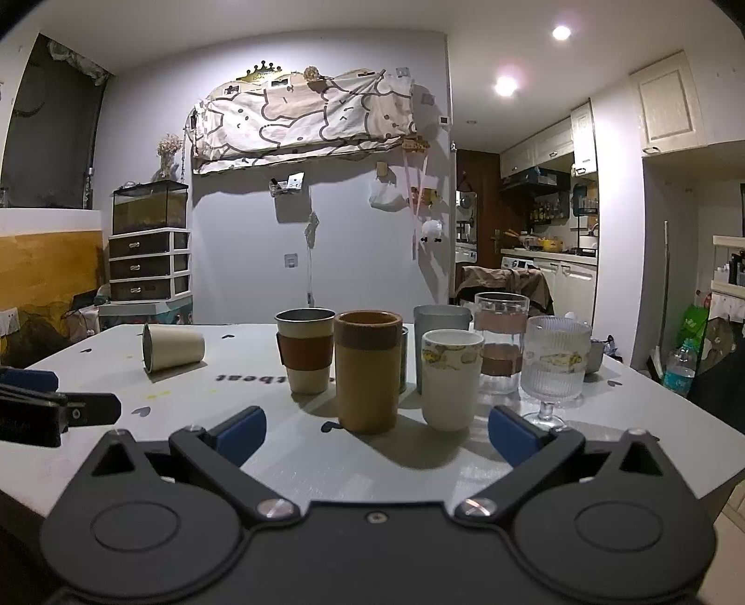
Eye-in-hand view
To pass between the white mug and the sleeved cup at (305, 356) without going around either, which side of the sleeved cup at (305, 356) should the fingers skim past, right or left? Right.
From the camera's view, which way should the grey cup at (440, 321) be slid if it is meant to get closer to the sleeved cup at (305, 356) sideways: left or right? Left.
